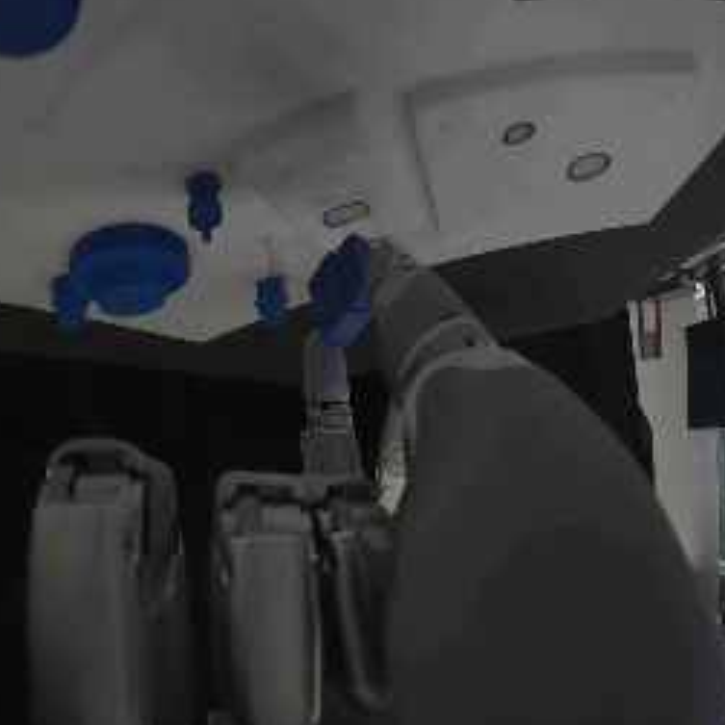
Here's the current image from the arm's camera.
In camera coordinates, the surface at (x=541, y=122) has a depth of 0.135 metres.
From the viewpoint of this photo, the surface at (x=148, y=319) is 0.273 metres away.
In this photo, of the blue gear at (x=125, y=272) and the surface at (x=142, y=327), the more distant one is the surface at (x=142, y=327).
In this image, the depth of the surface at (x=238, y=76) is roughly 0.110 metres.
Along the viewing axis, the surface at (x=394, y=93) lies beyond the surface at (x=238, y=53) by 0.027 metres.
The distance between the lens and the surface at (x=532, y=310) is 0.496 metres.
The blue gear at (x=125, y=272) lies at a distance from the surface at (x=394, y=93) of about 0.135 metres.
